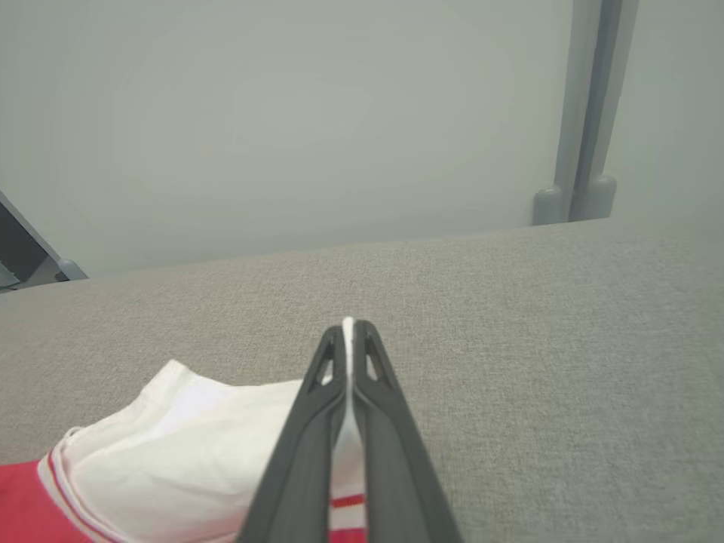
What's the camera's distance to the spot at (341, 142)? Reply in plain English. The spot at (341, 142) has a depth from the camera of 53.2 cm.
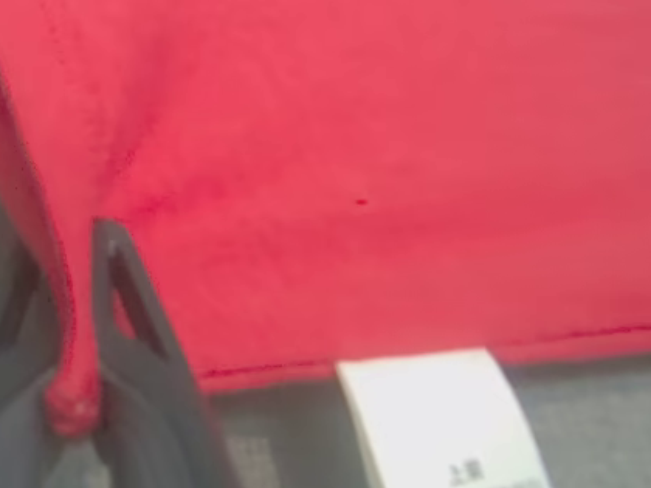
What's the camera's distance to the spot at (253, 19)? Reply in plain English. The spot at (253, 19) has a depth from the camera of 16.1 cm.
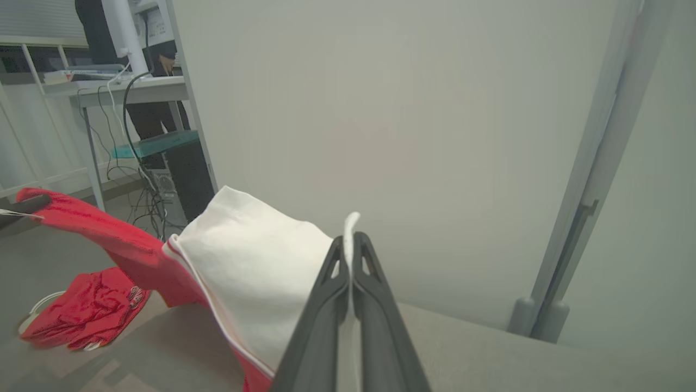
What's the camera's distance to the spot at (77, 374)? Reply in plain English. The spot at (77, 374) has a depth from the camera of 33.9 cm.
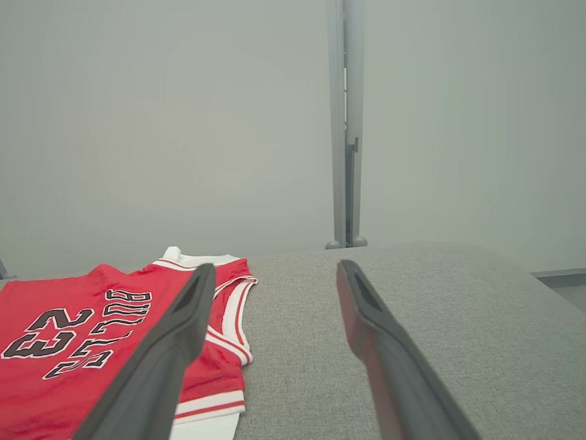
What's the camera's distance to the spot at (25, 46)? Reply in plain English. The spot at (25, 46) has a depth from the camera of 56.0 cm.
